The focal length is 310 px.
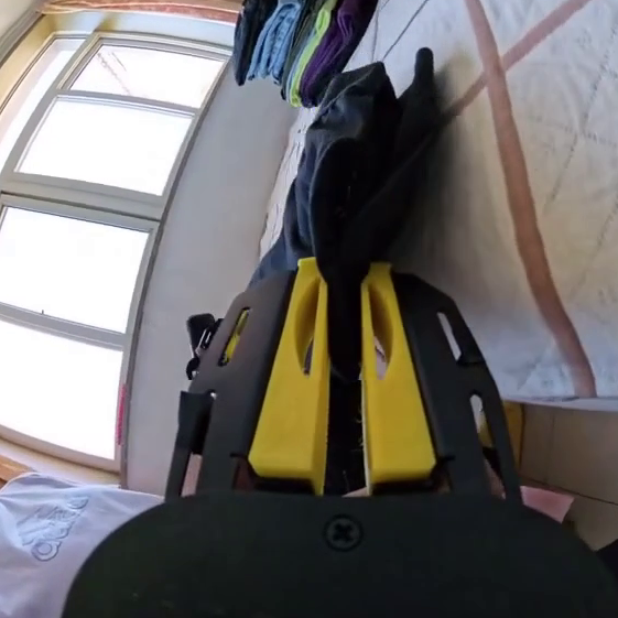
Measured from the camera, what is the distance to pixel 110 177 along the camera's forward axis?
4.692 ft

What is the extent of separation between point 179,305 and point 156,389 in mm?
374

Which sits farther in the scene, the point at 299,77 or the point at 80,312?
the point at 80,312

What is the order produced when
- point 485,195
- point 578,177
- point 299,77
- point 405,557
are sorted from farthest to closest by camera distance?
point 299,77, point 485,195, point 578,177, point 405,557

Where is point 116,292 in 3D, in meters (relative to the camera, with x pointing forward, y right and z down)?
(1.389, -0.963, -0.076)

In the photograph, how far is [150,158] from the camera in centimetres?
148.7

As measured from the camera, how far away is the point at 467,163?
12.7 cm

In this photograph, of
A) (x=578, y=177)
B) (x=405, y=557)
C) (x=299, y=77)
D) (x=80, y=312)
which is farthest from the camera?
(x=80, y=312)

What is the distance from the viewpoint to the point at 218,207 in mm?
1362

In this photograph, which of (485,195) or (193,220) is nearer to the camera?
(485,195)

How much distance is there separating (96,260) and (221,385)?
170.9cm

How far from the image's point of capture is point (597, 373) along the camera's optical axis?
89 mm

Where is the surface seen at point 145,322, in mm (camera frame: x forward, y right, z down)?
(1273, -721, 60)

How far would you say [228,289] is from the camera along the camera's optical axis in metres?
1.323

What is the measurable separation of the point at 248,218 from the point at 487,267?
1341 millimetres

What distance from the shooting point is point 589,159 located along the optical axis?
6.6 centimetres

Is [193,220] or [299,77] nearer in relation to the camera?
[299,77]

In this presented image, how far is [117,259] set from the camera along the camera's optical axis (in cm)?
140.6

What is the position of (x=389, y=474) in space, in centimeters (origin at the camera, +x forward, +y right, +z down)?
(5.8, 1.6, 3.5)

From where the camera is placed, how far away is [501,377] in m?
0.144

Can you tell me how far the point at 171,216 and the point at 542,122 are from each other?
1521 mm

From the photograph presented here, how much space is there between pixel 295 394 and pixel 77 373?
171.8 cm

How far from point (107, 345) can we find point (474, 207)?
1621 millimetres
